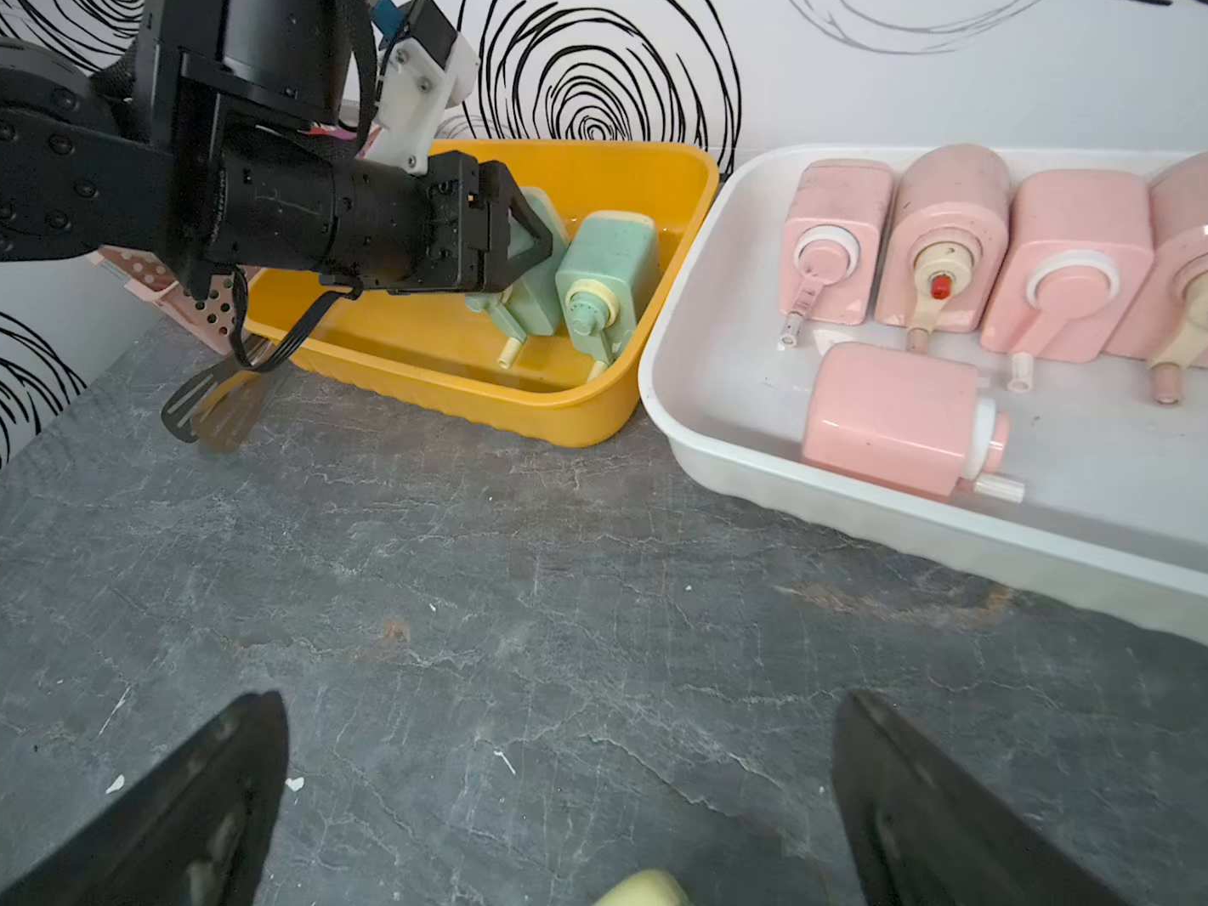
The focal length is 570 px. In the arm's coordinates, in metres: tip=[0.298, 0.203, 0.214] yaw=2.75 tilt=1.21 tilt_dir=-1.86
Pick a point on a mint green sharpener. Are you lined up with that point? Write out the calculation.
Mint green sharpener: at (610, 264)
Spot straight below the gripper: (692, 860)
Gap right in the picture ≈ 0.000 m
Gap up in the picture ≈ 0.273 m
Picture right, in the arm's axes = (cos(yaw), sin(yaw)) = (cos(2.75), sin(2.75)) = (-0.924, 0.382)
Picture up, in the arm's axes = (-sin(yaw), cos(yaw)) = (-0.382, -0.924)
Move = gap right * picture right + gap up * picture up = 0.000 * (-0.924, 0.382) + 0.273 * (-0.382, -0.924) = (-0.104, -0.252) m
New position = tip + move = (0.298, 0.203) + (-0.104, -0.252) = (0.194, -0.049) m
Length of the move = sqrt((-0.104)^2 + (-0.252)^2) = 0.273 m
Lined up (within 0.02 m)? 0.273 >= 0.02, so no
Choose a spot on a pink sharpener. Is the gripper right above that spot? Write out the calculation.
Pink sharpener: at (1080, 215)
Spot straight below the gripper: (692, 860)
Gap right in the picture ≈ 0.239 m
Gap up in the picture ≈ 0.232 m
Picture right, in the arm's axes = (cos(yaw), sin(yaw)) = (cos(2.75), sin(2.75)) = (-0.924, 0.382)
Picture up, in the arm's axes = (-sin(yaw), cos(yaw)) = (-0.382, -0.924)
Move = gap right * picture right + gap up * picture up = 0.239 * (-0.924, 0.382) + 0.232 * (-0.382, -0.924) = (-0.309, -0.123) m
New position = tip + move = (0.298, 0.203) + (-0.309, -0.123) = (-0.011, 0.080) m
Length of the move = sqrt((-0.309)^2 + (-0.123)^2) = 0.333 m
Lined up (within 0.02 m)? 0.333 >= 0.02, so no
